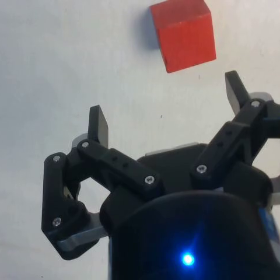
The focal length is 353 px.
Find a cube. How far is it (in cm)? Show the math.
Location: (183, 34)
Endpoints: (158, 39), (212, 25)
Apparent span = √((212 − 158)² + (39 − 25)²) = 56 px
Physical span ≈ 4.9 cm
Depth = focal length × physical span ÷ apparent span = 353 × 4.9 ÷ 56 = 30.9 cm
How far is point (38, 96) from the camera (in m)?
0.42
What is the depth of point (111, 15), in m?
0.36
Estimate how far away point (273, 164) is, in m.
0.54
